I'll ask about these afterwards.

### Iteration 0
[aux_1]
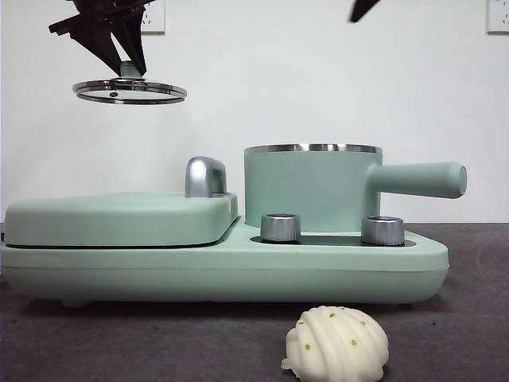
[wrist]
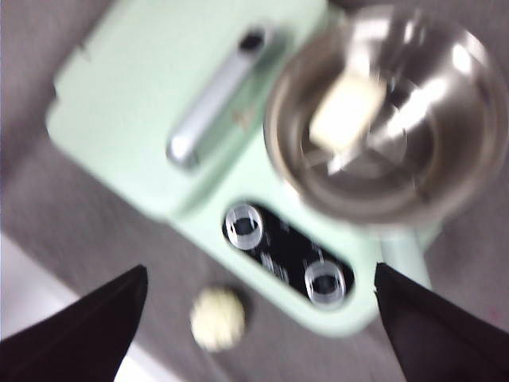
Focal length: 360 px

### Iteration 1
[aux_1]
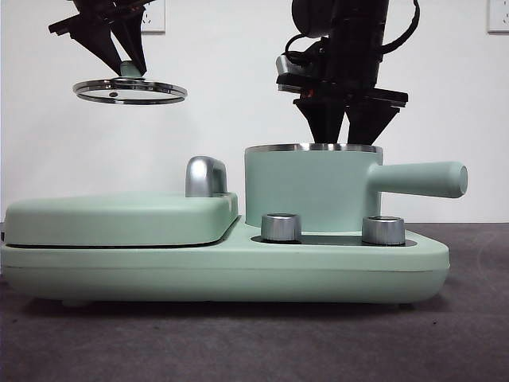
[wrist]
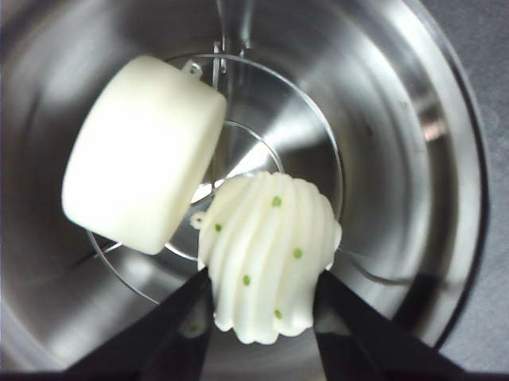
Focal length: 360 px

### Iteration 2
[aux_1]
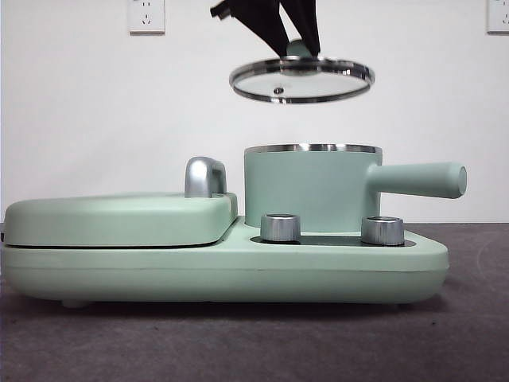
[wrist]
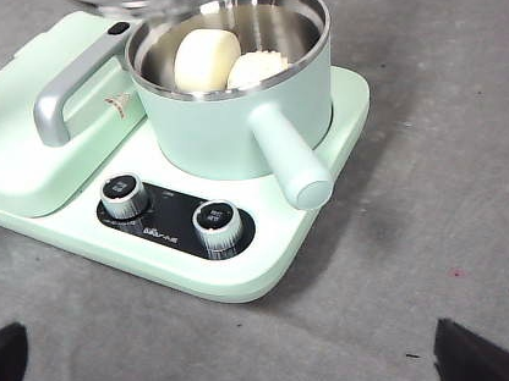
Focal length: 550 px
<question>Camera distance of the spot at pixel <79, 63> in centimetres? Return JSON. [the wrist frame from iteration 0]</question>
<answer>{"estimate_cm": 33.3}</answer>
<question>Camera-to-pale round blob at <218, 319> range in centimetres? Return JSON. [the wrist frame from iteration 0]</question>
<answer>{"estimate_cm": 35.5}</answer>
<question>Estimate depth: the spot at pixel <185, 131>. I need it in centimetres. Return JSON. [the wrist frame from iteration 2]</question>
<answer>{"estimate_cm": 40.8}</answer>
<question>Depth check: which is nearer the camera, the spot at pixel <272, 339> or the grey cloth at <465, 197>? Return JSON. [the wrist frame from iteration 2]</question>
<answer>{"estimate": "spot at pixel <272, 339>"}</answer>
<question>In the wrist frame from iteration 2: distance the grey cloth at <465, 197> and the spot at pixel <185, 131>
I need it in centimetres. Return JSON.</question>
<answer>{"estimate_cm": 23.3}</answer>
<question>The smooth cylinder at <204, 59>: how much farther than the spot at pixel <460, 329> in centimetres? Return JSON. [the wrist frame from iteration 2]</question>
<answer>{"estimate_cm": 32.4}</answer>
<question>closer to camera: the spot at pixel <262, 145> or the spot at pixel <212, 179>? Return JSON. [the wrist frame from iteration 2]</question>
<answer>{"estimate": "spot at pixel <262, 145>"}</answer>
